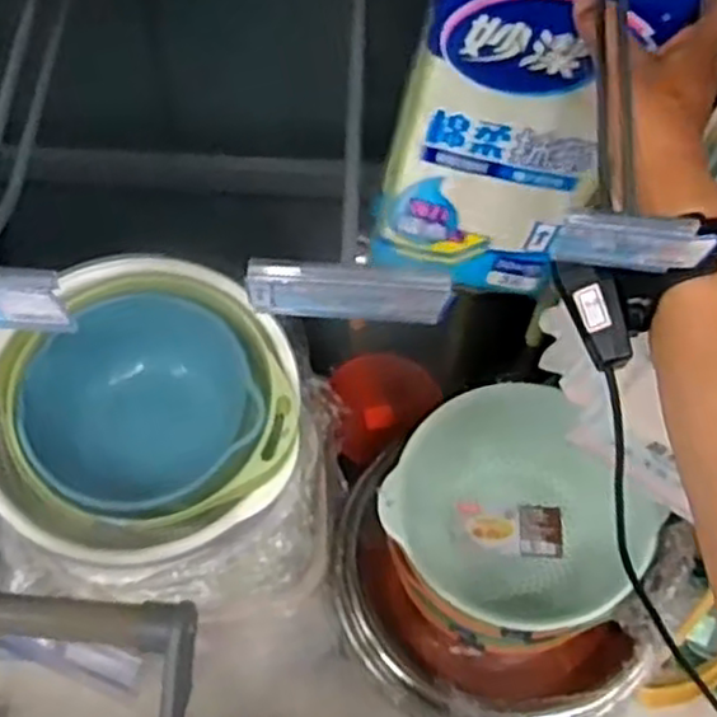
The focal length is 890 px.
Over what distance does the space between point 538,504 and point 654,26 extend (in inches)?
22.83

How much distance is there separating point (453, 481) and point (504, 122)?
488 mm

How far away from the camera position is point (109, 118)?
832mm

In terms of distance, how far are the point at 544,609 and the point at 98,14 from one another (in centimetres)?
71.5

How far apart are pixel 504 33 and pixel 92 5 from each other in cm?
35.9

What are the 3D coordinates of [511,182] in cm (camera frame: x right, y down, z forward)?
(12.3, -13.9, 70.9)

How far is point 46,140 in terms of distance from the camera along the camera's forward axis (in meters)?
0.833

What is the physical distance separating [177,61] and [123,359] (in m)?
0.287

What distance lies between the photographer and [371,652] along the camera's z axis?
0.962 meters

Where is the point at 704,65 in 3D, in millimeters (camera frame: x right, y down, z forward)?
(206, -173, 527)

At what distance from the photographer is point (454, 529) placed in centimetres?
101.1

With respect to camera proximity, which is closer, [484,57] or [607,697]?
[484,57]

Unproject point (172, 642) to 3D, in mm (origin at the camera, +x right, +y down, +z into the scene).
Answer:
(-113, 175, 545)

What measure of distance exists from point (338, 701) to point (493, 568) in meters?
0.410

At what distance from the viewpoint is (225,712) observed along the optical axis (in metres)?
1.447

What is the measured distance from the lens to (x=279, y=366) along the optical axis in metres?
0.857

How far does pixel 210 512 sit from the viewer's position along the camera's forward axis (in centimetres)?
82.9

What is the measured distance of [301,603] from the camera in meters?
0.944

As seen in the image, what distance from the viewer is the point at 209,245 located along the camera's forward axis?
91.2 centimetres
